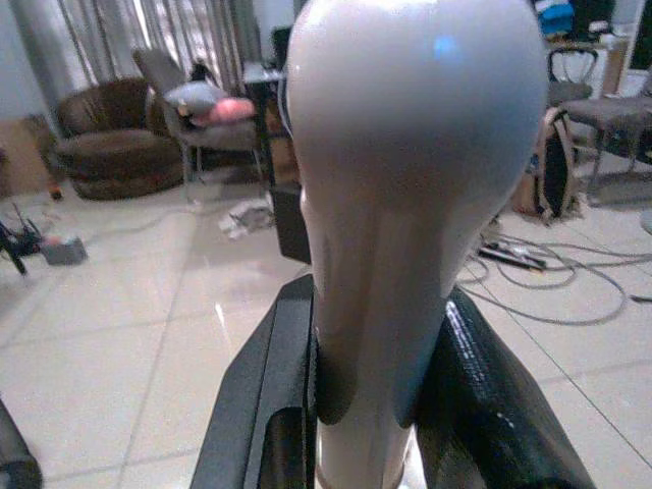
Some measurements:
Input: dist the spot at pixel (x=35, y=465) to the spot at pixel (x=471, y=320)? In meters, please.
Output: 1.148
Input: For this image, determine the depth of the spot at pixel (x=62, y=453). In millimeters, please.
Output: 937
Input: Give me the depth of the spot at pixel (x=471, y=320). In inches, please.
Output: 2.8
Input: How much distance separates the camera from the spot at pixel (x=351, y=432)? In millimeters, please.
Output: 77
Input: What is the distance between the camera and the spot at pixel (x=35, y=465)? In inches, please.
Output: 35.1
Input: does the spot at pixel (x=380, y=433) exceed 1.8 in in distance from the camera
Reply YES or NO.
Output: YES
